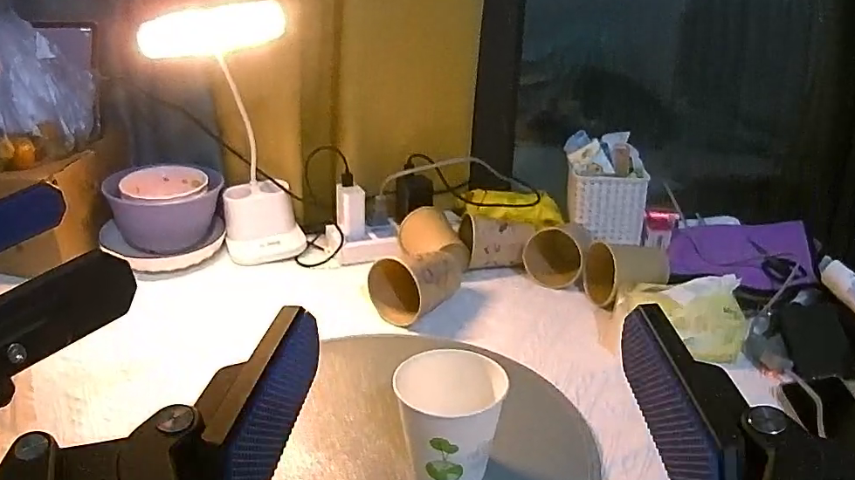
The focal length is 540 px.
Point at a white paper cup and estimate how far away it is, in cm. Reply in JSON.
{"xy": [450, 395], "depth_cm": 34.4}
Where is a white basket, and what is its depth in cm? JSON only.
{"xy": [610, 206], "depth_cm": 66.8}
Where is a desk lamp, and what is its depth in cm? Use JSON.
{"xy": [260, 225], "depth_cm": 65.6}
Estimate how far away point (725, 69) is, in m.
0.93
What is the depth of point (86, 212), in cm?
53.9
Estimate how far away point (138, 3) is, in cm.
61.2
